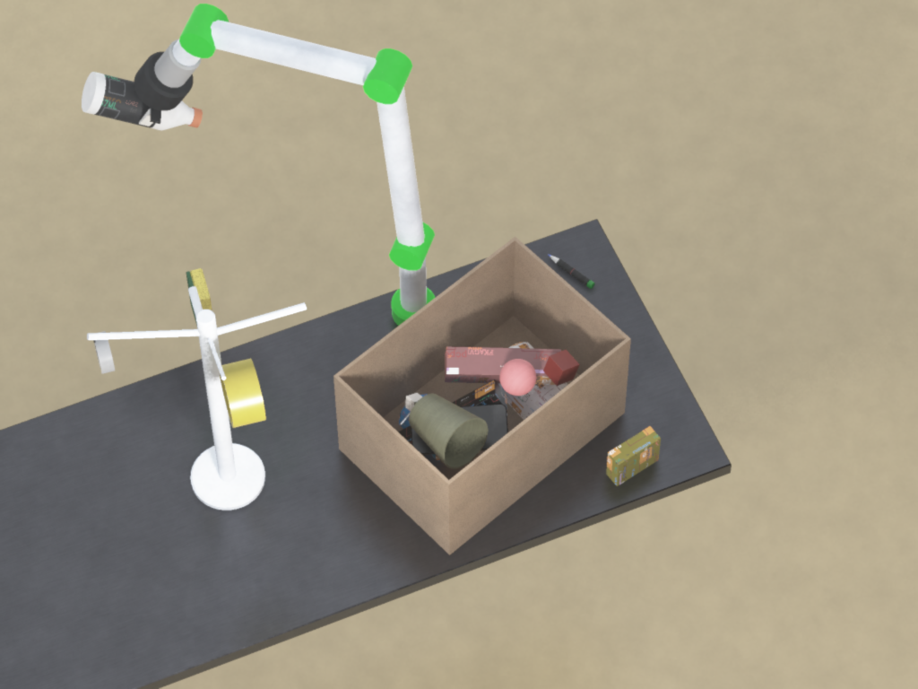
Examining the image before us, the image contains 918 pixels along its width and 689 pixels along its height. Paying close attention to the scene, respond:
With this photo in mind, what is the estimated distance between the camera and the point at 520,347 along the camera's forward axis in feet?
15.343

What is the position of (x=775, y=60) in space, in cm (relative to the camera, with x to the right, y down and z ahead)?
(64.5, -57.9, 603.5)

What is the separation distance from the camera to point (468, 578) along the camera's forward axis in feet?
17.715

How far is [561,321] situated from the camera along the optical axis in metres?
4.692

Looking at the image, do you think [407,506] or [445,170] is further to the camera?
[445,170]

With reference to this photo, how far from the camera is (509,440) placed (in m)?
4.465

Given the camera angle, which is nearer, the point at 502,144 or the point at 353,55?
the point at 353,55

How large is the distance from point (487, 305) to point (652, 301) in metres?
1.046

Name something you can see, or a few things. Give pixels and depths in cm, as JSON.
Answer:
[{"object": "box", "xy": [633, 456], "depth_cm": 461.0}]

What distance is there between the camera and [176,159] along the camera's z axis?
5.908 meters

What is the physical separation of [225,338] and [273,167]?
1.354 ft

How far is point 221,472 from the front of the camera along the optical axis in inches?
182.17

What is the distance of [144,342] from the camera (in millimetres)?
5676

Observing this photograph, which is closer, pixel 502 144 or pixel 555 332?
pixel 555 332

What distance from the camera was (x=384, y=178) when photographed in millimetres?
5880

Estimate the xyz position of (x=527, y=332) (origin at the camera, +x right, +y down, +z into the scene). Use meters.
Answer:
(0.112, -0.020, 4.809)

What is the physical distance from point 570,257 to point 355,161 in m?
1.107

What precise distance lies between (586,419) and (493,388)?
16.3cm
